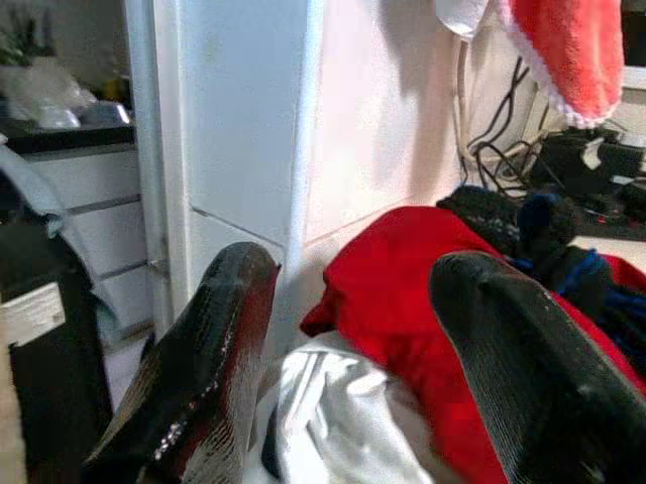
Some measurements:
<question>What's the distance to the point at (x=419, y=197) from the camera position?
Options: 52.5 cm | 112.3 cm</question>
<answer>52.5 cm</answer>
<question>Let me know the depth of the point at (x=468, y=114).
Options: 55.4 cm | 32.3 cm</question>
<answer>55.4 cm</answer>
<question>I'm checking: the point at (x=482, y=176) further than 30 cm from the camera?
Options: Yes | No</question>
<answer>Yes</answer>
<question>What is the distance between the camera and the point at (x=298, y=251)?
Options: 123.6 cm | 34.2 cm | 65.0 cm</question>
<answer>34.2 cm</answer>
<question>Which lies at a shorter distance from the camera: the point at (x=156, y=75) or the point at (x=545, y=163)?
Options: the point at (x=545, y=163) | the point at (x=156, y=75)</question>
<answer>the point at (x=156, y=75)</answer>
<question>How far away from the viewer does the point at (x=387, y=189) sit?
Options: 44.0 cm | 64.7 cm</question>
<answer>44.0 cm</answer>
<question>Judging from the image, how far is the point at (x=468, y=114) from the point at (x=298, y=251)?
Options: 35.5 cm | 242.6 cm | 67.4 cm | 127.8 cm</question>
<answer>35.5 cm</answer>
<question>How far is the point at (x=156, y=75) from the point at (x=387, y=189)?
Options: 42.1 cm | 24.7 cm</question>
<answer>24.7 cm</answer>
